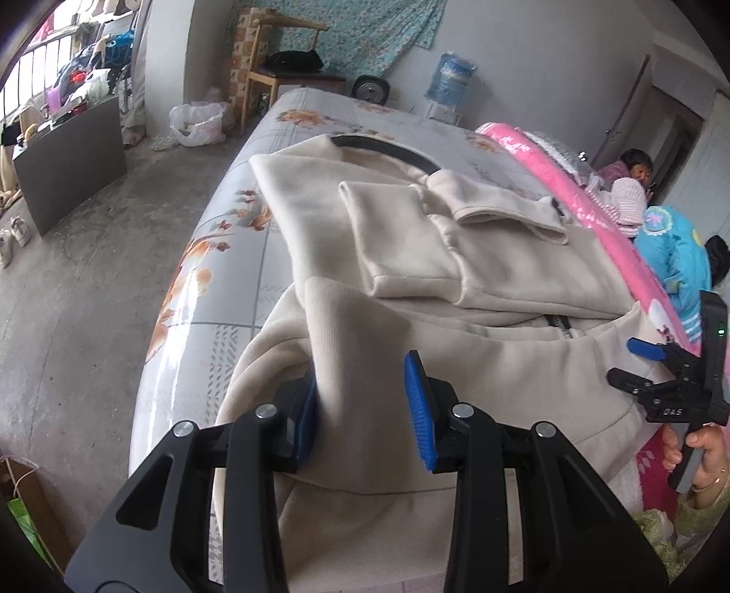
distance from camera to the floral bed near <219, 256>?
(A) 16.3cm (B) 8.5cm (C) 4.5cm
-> (A)
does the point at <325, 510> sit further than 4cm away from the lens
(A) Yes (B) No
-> (A)
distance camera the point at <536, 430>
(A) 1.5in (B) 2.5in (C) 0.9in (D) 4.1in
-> (B)
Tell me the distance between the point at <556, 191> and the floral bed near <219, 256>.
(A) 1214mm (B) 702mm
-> (B)
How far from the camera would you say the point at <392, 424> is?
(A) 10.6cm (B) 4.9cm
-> (A)
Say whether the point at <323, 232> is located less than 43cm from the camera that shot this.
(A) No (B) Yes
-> (B)
